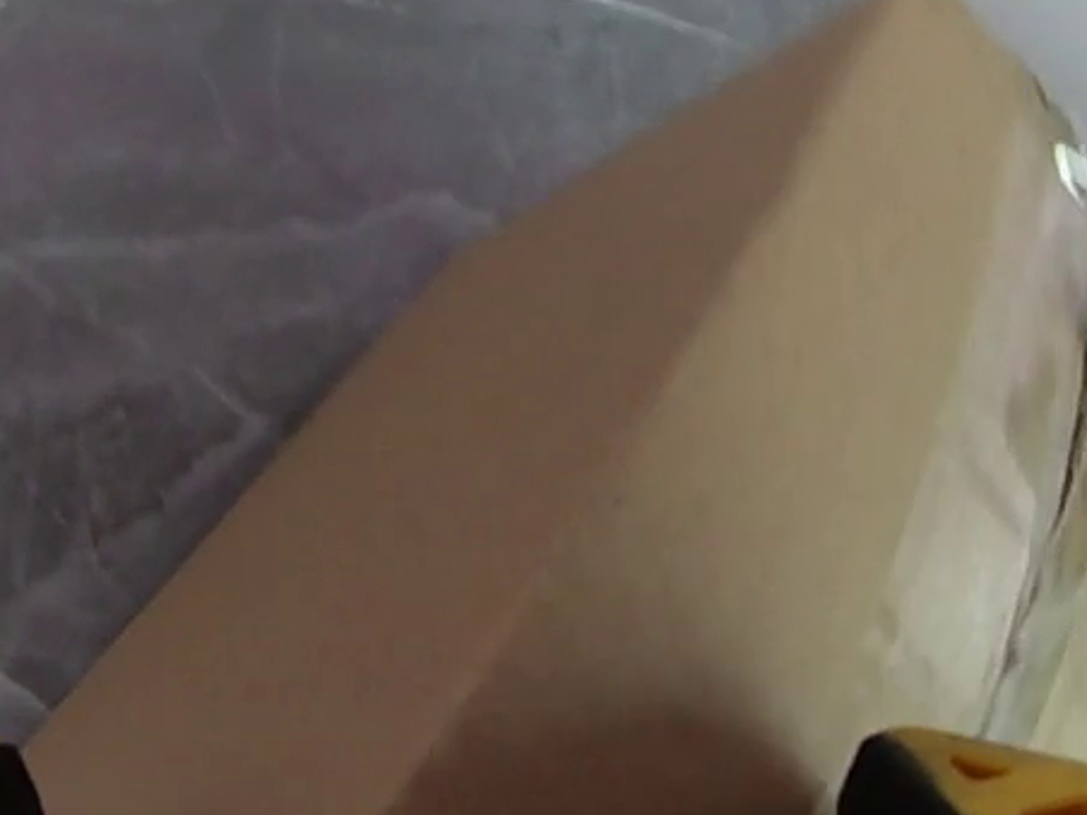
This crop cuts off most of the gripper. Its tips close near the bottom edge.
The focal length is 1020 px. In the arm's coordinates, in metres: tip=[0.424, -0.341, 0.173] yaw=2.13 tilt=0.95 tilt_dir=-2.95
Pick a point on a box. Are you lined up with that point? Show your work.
Box: at (768, 453)
Spot straight below the gripper: (472, 795)
Gap right in the picture: about 0.035 m
Gap up in the picture: about 0.036 m
Picture right, in the arm's axes = (cos(yaw), sin(yaw)) = (cos(2.13), sin(2.13)) = (-0.531, 0.848)
Picture up, in the arm's axes = (-sin(yaw), cos(yaw)) = (-0.848, -0.531)
Move = gap right * picture right + gap up * picture up = 0.035 * (-0.531, 0.848) + 0.036 * (-0.848, -0.531) = (-0.049, 0.011) m
Target = tip + move = (0.424, -0.341) + (-0.049, 0.011) = (0.375, -0.330) m
Distance to move = sqrt((-0.049)^2 + 0.011^2) = 0.050 m
Lined up (within 0.02 m)? 0.050 >= 0.02, so no
